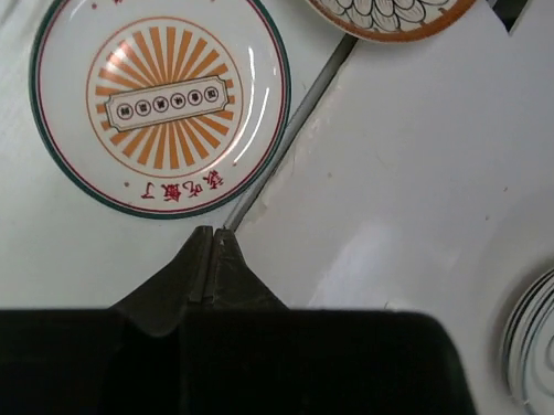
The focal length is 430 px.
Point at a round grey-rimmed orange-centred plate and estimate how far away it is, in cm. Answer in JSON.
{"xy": [161, 72], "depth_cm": 30.1}
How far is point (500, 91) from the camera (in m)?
0.408
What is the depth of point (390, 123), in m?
0.371
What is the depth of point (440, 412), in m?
0.029
